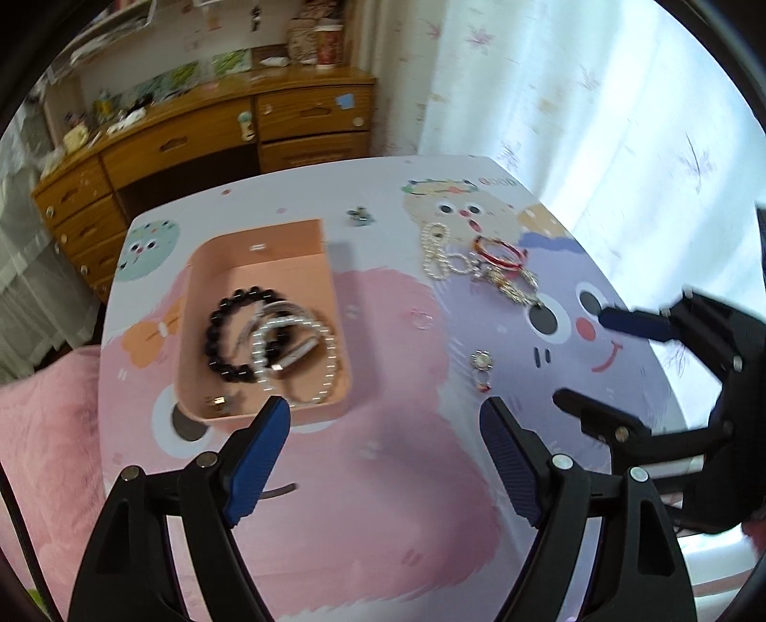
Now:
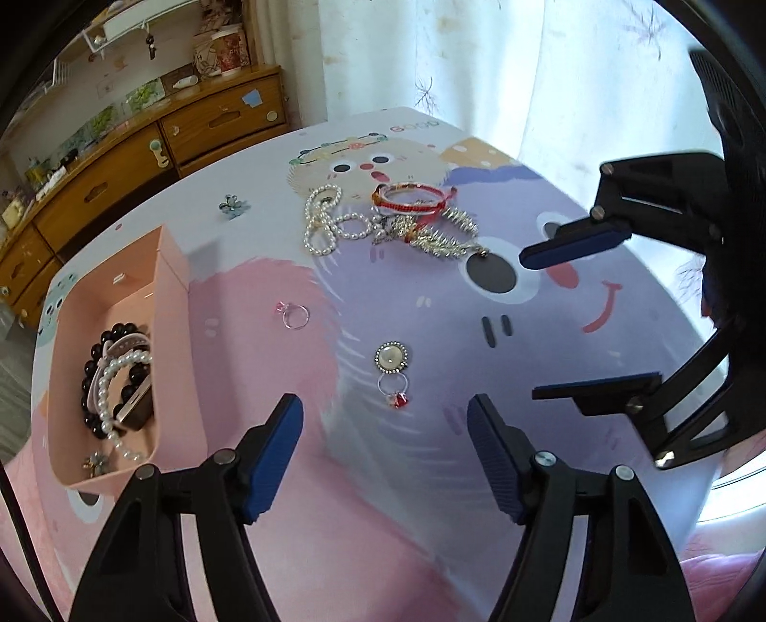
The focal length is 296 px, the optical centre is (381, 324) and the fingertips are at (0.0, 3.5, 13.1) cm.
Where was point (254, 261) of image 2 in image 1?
[385, 270]
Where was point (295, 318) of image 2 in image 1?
[421, 321]
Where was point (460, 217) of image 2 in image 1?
[528, 275]
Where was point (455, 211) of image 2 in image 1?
[526, 270]
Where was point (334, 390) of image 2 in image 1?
[446, 375]
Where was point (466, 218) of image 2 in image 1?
[532, 277]
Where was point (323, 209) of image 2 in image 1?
[439, 244]
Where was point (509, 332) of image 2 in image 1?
[548, 360]
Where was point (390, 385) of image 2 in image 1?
[480, 377]
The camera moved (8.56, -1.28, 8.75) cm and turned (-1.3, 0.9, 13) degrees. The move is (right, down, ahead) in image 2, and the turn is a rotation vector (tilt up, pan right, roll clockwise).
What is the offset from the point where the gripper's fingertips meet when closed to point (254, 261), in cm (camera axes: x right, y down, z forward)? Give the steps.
In image 1: (385, 270)
Lens distortion: too large to triangulate
Depth by eye ≈ 21.2 cm
Right of the camera ≈ -9.9 cm
Down from the camera ≈ -4.9 cm
Offset = (right, down, depth) − fingertips = (-9.9, -4.9, 21.2) − (0.0, 3.5, 13.1) = (-9.9, -8.4, 8.1) cm
Between the fingers? no
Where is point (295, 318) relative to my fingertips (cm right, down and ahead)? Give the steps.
In image 1: (421, 321)
Lens distortion: small
Without the rotation = (421, 321) rotated by (1.3, -0.9, -13) degrees = (414, 306)
Shift in x = 414 − 295 = 119 px
Pixels from centre = 414 − 381 = 33 px
Depth = (focal length × move right − pixels from centre × move ahead) ÷ shift = (296 × 8.56 − 33 × 8.75) ÷ 119 = (2533.76 − 288.75) ÷ 119 = 2245.01 ÷ 119 = 18.9 cm
Right of the camera ≈ -5.7 cm
Down from the camera ≈ -0.4 cm
Offset = (right, down, depth) − fingertips = (-5.7, -0.4, 18.9) − (0.0, 3.5, 13.1) = (-5.7, -3.9, 5.8) cm
Between the fingers? no
